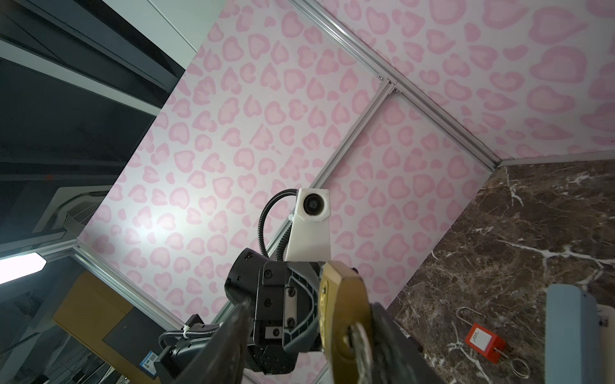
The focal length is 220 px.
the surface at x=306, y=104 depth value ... 69.4 centimetres
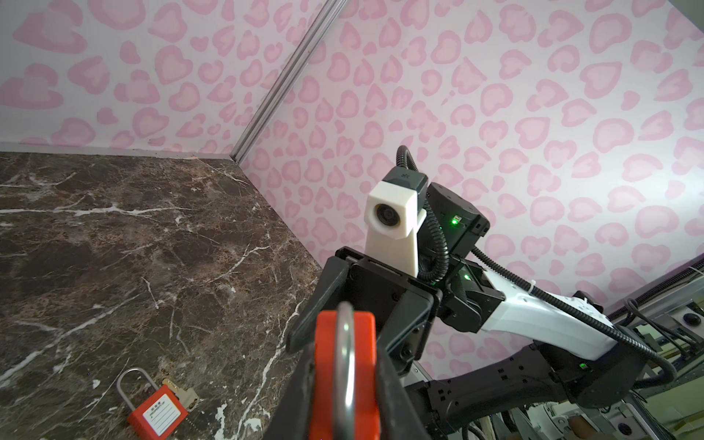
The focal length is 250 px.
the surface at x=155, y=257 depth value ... 41.3 centimetres
